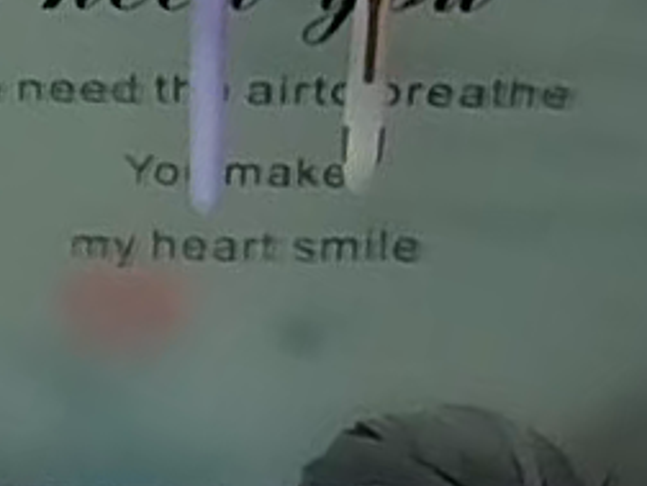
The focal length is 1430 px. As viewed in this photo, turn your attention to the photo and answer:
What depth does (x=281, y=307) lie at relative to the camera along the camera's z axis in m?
0.689

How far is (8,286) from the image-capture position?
2.257ft

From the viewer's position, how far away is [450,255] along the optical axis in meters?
0.674

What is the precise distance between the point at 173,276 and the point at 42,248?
63 mm

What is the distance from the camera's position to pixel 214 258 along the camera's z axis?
669mm

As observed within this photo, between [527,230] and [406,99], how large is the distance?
92 millimetres

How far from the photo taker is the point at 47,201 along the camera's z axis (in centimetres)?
65.0

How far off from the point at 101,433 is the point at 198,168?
244mm

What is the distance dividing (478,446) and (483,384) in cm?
3.9

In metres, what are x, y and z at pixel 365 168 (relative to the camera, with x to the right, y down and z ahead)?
(0.016, -0.028, 0.541)

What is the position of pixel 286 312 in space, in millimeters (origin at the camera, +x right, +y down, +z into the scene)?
(-18, 33, 691)

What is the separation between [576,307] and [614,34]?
13.5cm

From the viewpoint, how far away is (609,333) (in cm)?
71.1

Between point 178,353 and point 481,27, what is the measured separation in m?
0.221

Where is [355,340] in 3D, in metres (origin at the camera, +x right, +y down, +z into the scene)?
(0.015, 0.047, 0.699)

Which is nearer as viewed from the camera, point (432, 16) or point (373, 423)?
point (432, 16)

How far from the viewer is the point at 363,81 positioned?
1.689ft

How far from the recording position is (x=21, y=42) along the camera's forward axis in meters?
0.604

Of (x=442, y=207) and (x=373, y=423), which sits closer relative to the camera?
(x=442, y=207)

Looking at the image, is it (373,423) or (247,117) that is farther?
(373,423)

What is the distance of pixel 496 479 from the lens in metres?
0.750
